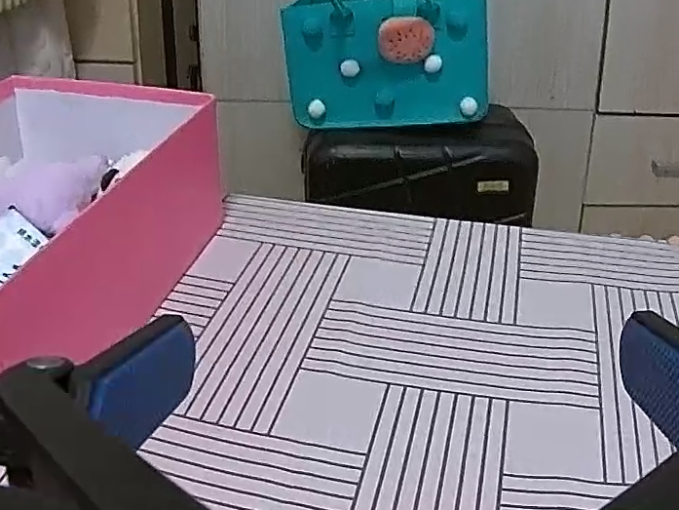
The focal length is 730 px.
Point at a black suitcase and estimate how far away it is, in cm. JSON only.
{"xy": [468, 168], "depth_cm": 107.1}
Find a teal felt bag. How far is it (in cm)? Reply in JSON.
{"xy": [381, 45], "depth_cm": 101.3}
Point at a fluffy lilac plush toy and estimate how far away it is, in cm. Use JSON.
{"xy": [52, 194], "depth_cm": 46.2}
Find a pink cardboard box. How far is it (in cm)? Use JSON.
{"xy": [100, 278], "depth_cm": 38.7}
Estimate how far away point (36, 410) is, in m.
0.073
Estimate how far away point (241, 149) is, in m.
1.300
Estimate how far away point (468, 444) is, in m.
0.368
